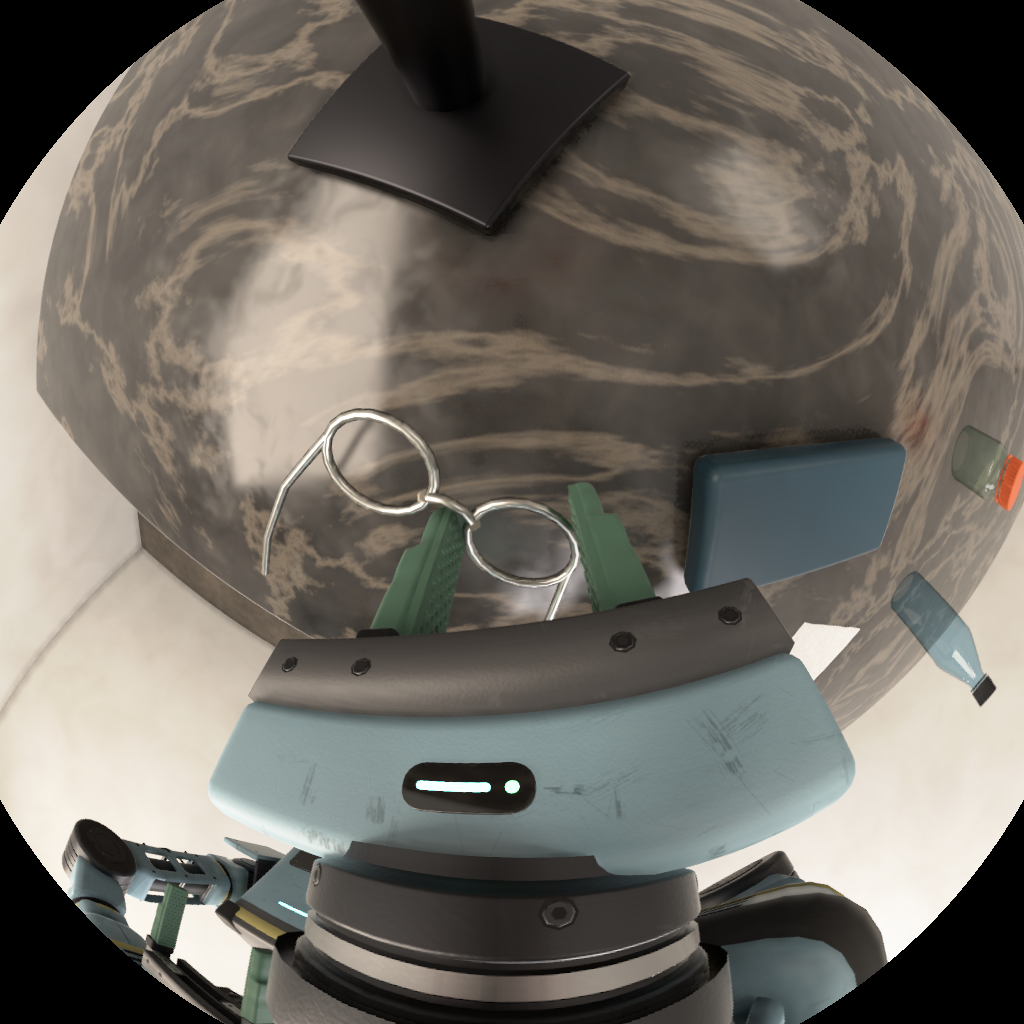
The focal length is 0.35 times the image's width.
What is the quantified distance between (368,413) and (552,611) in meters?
0.126

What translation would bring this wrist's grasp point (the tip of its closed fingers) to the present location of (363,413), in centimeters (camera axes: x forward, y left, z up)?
(-2.7, 5.9, 4.0)

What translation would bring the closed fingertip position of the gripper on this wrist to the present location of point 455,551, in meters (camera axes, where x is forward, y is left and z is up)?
(-0.012, 0.024, -0.014)

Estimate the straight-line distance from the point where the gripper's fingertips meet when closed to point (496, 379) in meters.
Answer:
0.070

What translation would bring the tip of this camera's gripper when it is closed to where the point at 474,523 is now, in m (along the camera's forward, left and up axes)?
(-0.002, 0.017, -0.003)

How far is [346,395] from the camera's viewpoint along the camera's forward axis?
6.75 inches

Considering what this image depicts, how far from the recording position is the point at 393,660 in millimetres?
62

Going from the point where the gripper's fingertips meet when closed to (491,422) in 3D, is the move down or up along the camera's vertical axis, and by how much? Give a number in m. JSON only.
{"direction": "up", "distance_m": 0.048}

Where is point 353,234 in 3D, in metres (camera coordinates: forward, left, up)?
(0.129, 0.081, 0.142)

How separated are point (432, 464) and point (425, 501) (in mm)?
17

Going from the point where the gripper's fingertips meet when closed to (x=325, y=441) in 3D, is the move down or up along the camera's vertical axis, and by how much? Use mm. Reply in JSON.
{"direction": "up", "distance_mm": 31}

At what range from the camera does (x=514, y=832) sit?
1.22 inches

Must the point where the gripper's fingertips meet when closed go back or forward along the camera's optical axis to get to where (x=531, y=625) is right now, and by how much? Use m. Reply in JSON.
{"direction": "back", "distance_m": 0.088}

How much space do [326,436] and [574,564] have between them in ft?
0.401

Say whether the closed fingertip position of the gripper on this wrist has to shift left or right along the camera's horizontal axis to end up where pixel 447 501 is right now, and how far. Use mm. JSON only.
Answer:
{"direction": "left", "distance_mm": 27}

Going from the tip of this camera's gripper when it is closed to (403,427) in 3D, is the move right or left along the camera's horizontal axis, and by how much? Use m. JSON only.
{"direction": "left", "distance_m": 0.042}

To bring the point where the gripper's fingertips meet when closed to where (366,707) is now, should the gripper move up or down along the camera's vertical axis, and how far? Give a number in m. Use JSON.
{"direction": "down", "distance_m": 0.033}

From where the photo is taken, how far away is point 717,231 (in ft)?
0.397

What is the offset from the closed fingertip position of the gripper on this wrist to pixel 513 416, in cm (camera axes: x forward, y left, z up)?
(2.4, 0.0, 5.0)

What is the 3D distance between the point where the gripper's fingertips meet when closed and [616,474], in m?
0.072
